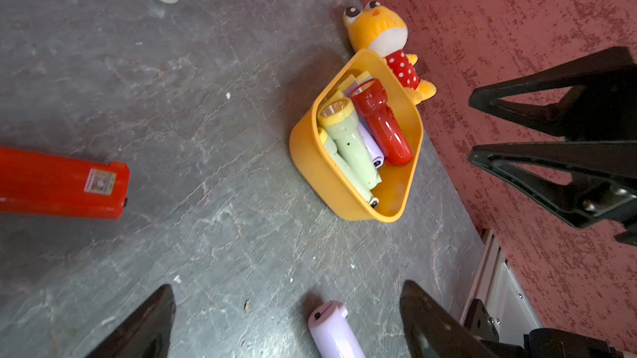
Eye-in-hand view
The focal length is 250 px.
- If a loop walks image rows from top to bottom, which of the red flashlight located at 26,177 or the lilac flashlight located at 336,341 does it hit last?
= the lilac flashlight
- Looking from the camera, on which side of the lilac flashlight located at 336,341 would you fail to find the red flashlight located at 26,177, right or left?
= right
- A laser rangefinder at the camera fires one pulse that strikes both the lilac flashlight located at 336,341 and the red flashlight located at 26,177. Does the reflection off the lilac flashlight located at 336,341 come back earlier?
= no
- To stack the lilac flashlight located at 336,341 on top of the red flashlight located at 26,177, which way across the picture must the lilac flashlight located at 336,341 be moved, right or left?
= left
- Would a camera move just long enough to touch the lilac flashlight located at 336,341 be too short to touch the red flashlight located at 26,177?
= no
